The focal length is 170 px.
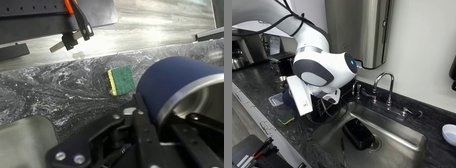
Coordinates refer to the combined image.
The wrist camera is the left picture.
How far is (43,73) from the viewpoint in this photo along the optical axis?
341 mm

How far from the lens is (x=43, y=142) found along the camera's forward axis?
0.429 meters

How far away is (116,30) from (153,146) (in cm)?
192.5

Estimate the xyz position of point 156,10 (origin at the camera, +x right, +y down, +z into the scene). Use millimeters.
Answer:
(650, -1082, 2529)

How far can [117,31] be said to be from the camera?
190.7 centimetres

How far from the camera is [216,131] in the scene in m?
0.106

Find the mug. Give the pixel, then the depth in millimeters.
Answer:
(172,74), 138 millimeters

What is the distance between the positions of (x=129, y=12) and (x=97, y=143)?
2.202 metres

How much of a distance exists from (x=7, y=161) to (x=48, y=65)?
0.801 feet

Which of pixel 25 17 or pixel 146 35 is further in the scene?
pixel 146 35

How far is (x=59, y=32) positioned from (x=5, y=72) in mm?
175

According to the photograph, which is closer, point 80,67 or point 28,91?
point 28,91

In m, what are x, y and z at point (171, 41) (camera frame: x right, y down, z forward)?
(0.979, -0.692, 2.806)

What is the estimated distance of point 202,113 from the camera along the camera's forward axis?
0.674ft

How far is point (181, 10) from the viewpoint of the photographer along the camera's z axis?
3172 millimetres

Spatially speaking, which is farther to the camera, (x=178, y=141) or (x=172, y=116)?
(x=172, y=116)

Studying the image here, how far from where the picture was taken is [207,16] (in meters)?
4.169

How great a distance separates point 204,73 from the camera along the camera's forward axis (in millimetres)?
119
